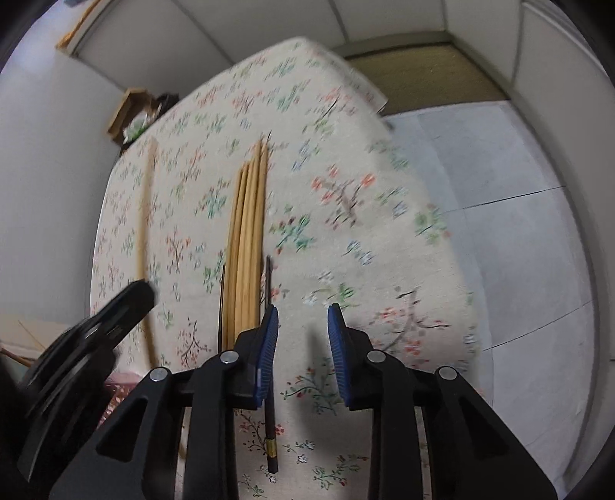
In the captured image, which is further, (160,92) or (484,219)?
(160,92)

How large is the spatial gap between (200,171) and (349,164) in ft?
0.638

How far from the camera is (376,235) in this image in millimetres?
169

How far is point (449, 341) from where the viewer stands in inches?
5.02

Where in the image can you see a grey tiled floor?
(519,231)

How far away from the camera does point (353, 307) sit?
162 millimetres

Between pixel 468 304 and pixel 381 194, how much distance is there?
0.346 feet

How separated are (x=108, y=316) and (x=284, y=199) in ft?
0.555

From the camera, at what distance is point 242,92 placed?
28.5cm

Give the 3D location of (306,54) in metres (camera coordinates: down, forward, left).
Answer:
(-0.297, 0.258, -0.006)

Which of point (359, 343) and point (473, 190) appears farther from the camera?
point (473, 190)

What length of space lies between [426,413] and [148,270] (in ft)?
1.100

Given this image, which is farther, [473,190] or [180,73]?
[180,73]

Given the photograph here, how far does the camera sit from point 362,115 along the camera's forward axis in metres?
0.205

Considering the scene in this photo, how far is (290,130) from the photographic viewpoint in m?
0.229

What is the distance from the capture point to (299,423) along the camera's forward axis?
0.153 metres

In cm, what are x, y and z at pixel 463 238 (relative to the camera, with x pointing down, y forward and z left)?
(-3.5, 41.4, -33.8)

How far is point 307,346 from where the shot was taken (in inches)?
6.64
